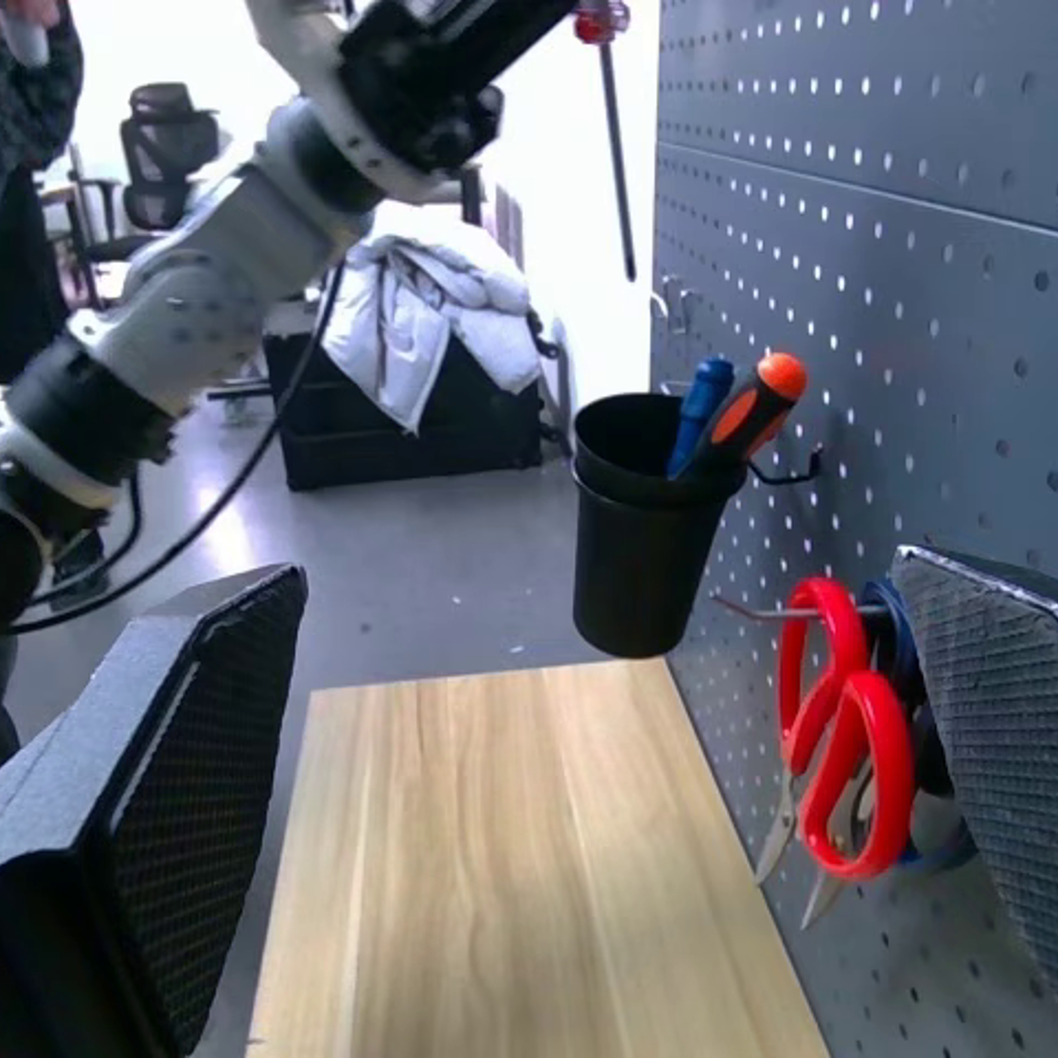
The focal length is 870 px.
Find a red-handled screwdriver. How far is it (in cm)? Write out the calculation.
Location: (752, 413)
Edges: (696, 475), (799, 363)
Span in pixels = sqrt((799 - 696)^2 + (475 - 363)^2) = 152 px
True span: about 6.4 cm
Depth = focal length * true span / span in pixels = 870 * 6.4 / 152 = 36.6 cm
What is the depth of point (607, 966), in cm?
46.7
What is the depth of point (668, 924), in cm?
48.9
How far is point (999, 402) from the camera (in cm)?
25.9
